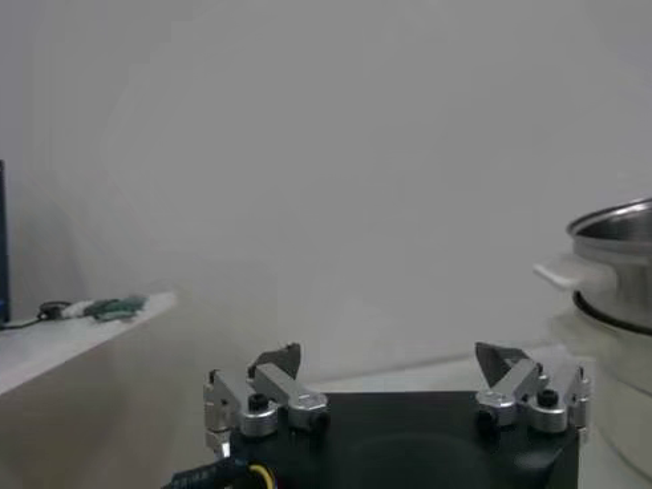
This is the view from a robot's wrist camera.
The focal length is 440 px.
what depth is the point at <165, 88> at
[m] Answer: roughly 0.729 m
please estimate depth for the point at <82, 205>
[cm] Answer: roughly 78.4 cm
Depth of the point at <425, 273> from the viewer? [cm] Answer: roughly 69.1 cm
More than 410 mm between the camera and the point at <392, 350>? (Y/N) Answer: Y
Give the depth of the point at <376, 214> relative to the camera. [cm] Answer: roughly 69.3 cm
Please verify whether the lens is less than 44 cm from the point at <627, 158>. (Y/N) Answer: N
